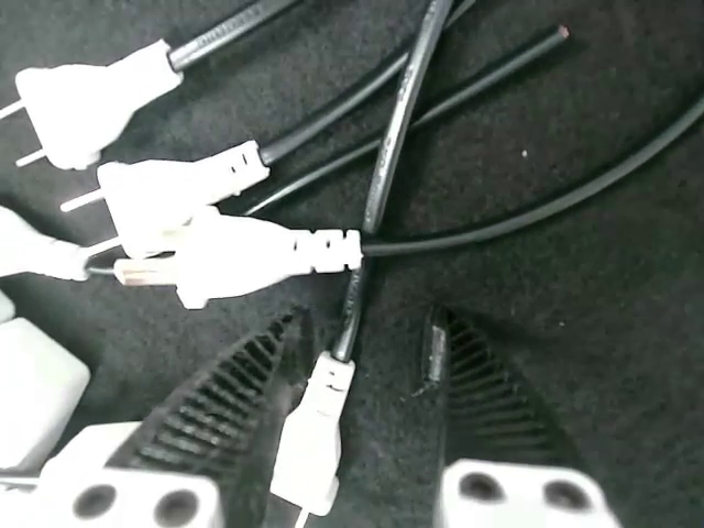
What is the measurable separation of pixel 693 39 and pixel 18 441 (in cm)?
18.9

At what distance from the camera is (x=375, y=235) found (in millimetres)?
114

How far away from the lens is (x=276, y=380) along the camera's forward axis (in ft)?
0.347

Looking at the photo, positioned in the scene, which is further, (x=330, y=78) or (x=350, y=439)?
(x=350, y=439)

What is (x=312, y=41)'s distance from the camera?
0.110m

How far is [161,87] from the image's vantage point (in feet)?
0.382

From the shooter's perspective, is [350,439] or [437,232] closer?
[437,232]

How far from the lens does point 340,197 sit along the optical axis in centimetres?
11.7

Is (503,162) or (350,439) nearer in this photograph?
(503,162)

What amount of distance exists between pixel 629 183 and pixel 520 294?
3.1 cm

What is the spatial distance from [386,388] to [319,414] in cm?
1.9

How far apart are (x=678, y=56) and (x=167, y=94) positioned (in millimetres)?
109

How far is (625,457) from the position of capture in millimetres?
116

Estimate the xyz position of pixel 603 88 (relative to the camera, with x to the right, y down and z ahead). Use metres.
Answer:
(0.050, -0.033, 0.098)

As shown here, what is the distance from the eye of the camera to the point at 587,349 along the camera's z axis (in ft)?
0.367

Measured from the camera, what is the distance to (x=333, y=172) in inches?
4.56

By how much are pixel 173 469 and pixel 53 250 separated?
8.5 cm

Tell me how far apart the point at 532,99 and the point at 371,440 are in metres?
0.092

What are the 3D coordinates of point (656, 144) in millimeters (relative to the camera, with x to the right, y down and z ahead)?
(60, -22, 97)

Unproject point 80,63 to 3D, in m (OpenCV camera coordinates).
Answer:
(-0.067, -0.049, 0.127)

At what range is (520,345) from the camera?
11.6 centimetres
